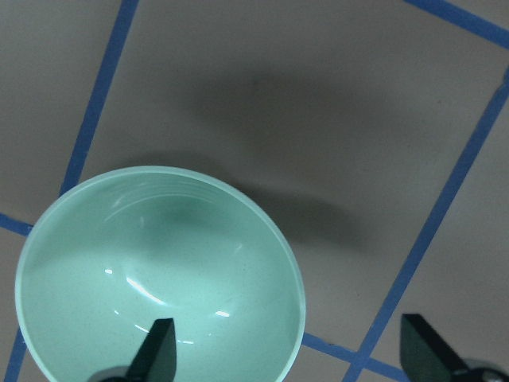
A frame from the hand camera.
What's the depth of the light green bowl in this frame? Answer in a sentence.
The distance between the lens and the light green bowl is 237 mm.
